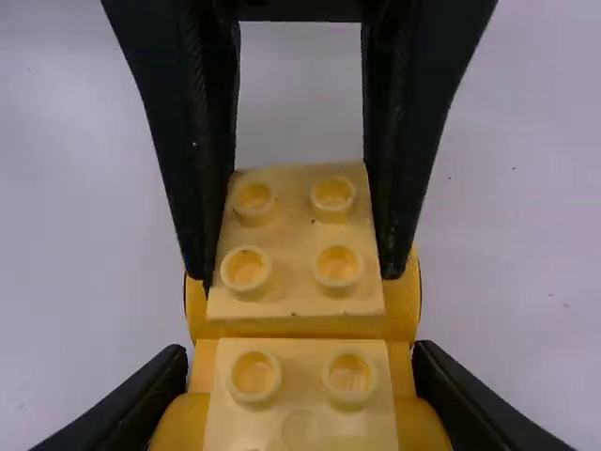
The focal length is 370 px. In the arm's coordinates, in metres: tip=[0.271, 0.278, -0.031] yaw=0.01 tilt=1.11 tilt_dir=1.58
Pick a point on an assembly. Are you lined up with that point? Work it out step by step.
Assembly: at (296, 324)
Where the gripper would land if lowered straight down: (304, 364)
Offset right in the image ≈ -0.001 m
Offset up in the image ≈ -0.004 m
Image right, in the arm's axes = (cos(yaw), sin(yaw)) = (cos(0.01), sin(0.01)) = (1.000, 0.010)
Image up, in the arm's axes = (-sin(yaw), cos(yaw)) = (-0.010, 1.000)
Move = offset right × image right + offset up × image up = -0.001 × (1.000, 0.010) + (-0.004) × (-0.010, 1.000) = (-0.001, -0.004) m
Goal = tip + move = (0.271, 0.278) + (-0.001, -0.004) = (0.270, 0.274) m
Length of the move = √((-0.001)² + (-0.004)²) = 0.004 m
Lined up (within 0.02 m)? 0.004 < 0.02, so yes
